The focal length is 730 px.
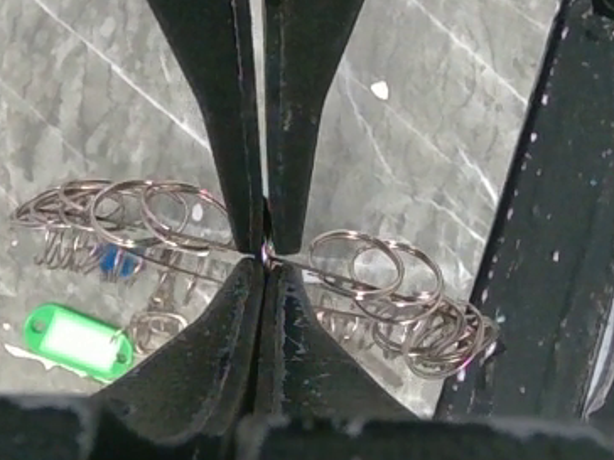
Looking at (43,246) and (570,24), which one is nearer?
(43,246)

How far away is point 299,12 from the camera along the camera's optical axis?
101mm

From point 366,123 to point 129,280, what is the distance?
133 millimetres

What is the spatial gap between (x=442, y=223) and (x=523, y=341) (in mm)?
67

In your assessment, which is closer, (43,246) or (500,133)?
(43,246)

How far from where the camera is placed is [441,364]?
0.340m

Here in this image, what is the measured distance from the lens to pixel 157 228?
0.331m

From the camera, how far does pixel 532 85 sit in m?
0.364

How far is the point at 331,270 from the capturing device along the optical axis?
339 millimetres

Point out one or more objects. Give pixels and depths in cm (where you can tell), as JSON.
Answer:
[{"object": "black mounting rail", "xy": [582, 204], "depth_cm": 35.7}, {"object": "green-tagged key", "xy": [76, 339], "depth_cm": 31.9}, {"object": "keyring", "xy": [380, 273]}, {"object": "blue tag", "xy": [115, 263], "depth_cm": 32.8}]

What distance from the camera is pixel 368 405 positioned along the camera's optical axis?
8.0 cm

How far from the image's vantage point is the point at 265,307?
0.377 feet

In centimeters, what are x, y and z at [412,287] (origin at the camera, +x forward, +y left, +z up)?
(34.4, -4.9, -2.7)

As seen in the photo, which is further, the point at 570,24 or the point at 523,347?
the point at 570,24

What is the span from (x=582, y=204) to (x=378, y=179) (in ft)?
0.335

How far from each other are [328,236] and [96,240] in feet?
0.344

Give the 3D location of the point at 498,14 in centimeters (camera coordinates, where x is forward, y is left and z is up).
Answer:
(36.6, -9.8, 11.0)

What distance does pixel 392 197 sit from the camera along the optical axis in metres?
0.348
